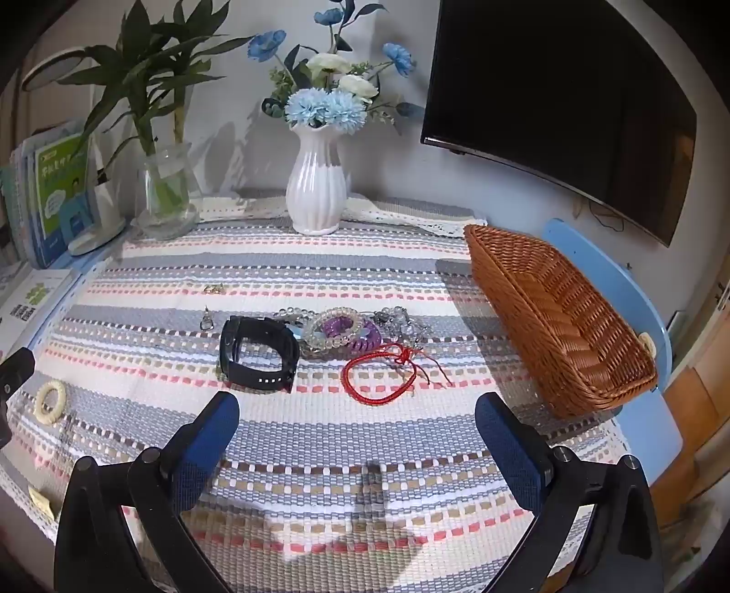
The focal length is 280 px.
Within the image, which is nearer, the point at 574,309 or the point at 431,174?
the point at 574,309

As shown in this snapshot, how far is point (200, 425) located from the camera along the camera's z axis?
0.077 m

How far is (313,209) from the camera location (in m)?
0.388

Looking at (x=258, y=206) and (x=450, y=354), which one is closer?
(x=450, y=354)

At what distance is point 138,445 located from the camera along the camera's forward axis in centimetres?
15.1

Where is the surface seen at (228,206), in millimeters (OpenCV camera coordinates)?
(-246, -200, 466)

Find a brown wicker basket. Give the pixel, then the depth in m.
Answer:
(556, 319), 0.306 m

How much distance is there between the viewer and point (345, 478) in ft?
0.546

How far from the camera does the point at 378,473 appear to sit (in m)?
0.172

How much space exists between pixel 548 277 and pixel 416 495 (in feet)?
1.249

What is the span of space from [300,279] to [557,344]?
28.2 cm

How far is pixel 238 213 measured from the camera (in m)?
0.463

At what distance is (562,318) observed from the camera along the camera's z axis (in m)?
0.311

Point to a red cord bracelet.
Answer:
(378, 377)

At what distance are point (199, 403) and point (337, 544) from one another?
0.149 meters

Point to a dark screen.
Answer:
(560, 105)

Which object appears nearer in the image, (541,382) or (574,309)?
(541,382)

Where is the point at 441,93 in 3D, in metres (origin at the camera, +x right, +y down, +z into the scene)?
(0.123, -0.328, 0.316)

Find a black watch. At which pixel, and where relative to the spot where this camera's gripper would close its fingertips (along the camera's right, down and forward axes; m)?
(258, 351), offset (-0.093, 0.000, 0.115)

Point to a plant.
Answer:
[166, 196]

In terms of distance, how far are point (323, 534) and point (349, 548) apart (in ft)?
0.061

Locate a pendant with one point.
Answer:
[206,319]

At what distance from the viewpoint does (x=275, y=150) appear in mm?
450
